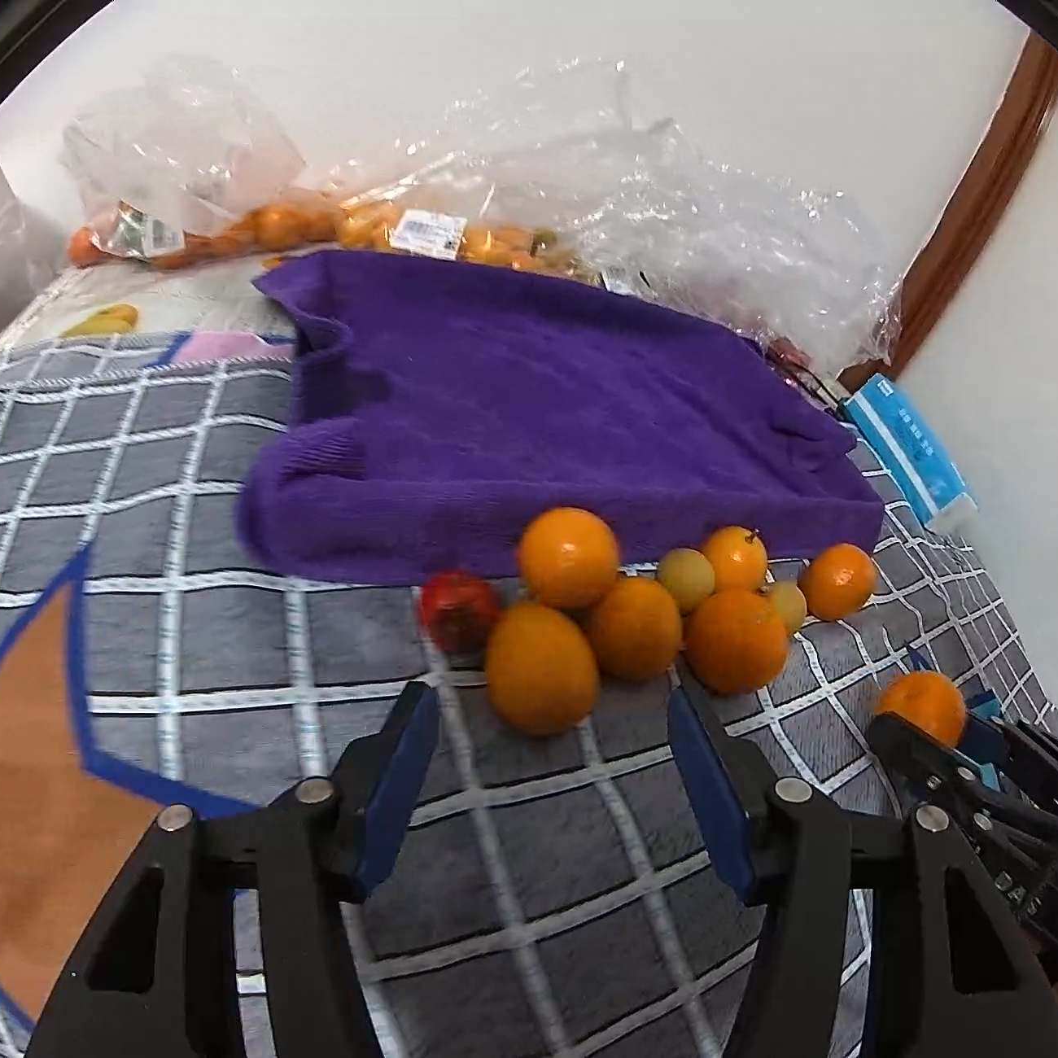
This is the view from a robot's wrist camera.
> Imagine showing someone this image flipped left-to-right; which object would they see farther right, the blue tissue pack located at <911, 453> or the large orange located at <735, 644>?
the large orange
> Someone directly in front of the camera, looking back at it, wants to face the large orange located at <735, 644>. Should they turn right or left?
left
> Rebuilding this photo as paper cutout layers, should the large orange located at <735, 644> be placed behind the blue tissue pack located at <911, 453>?
no
> To move the blue tissue pack located at <911, 453> off the picture by the shortest route, should it be slid left or right?
right
> If a depth map placed the blue tissue pack located at <911, 453> at the distance where the yellow fruit located at <541, 670> really is, would the mapped distance for the blue tissue pack located at <911, 453> be too low or too high?
too low
